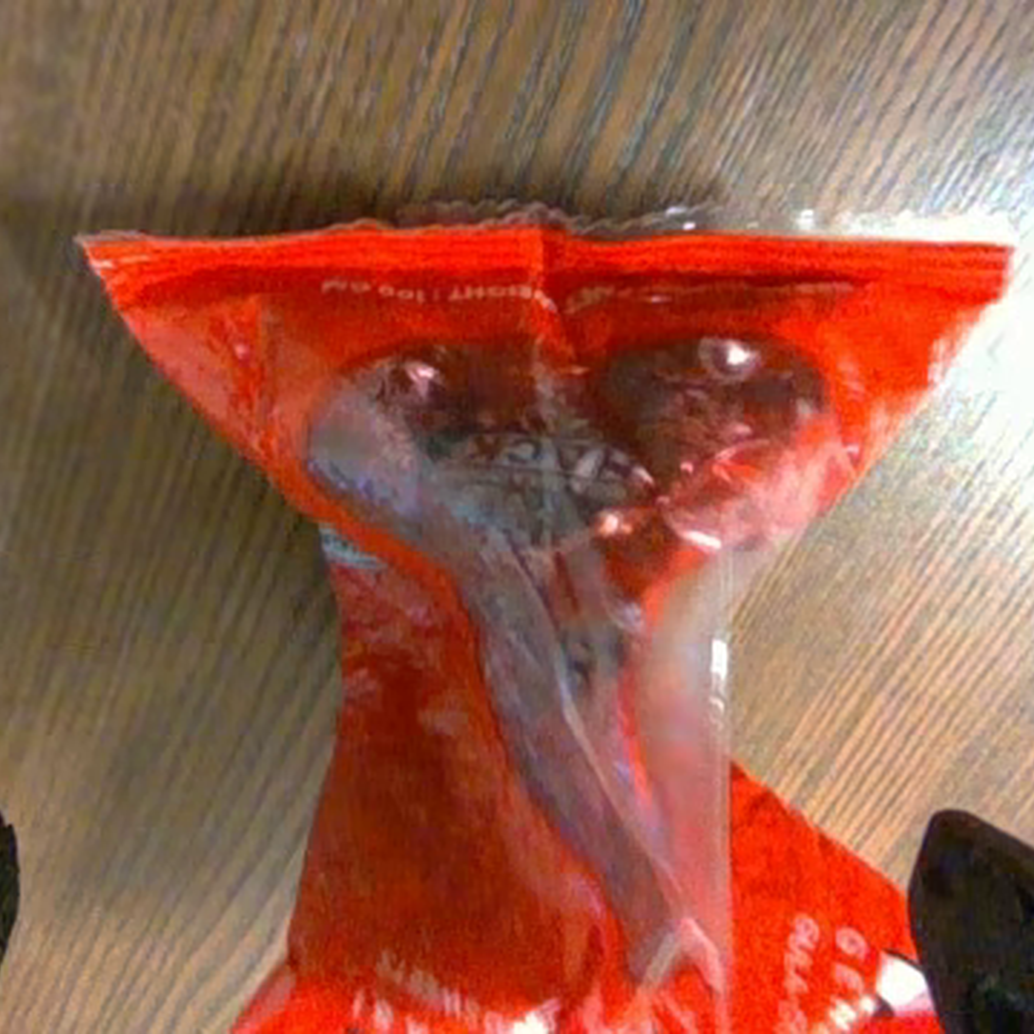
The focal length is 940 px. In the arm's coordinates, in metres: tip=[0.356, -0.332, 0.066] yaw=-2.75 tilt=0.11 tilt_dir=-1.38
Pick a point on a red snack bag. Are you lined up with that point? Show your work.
Red snack bag: at (555, 412)
Where the gripper would land: (452, 585)
Gap right in the picture ≈ 0.015 m
Gap up in the picture ≈ 0.035 m
Picture right, in the arm's axes = (cos(yaw), sin(yaw)) = (cos(-2.75), sin(-2.75)) = (-0.924, -0.382)
Picture up, in the arm's axes = (-sin(yaw), cos(yaw)) = (0.382, -0.924)
Move = gap right * picture right + gap up * picture up = 0.015 * (-0.924, -0.382) + 0.035 * (0.382, -0.924) = (0.000, -0.038) m
Goal = tip + move = (0.356, -0.332) + (0.000, -0.038) = (0.356, -0.370) m
Length of the move = sqrt(0.000^2 + (-0.038)^2) = 0.038 m
Lined up (within 0.02 m)? 0.038 >= 0.02, so no
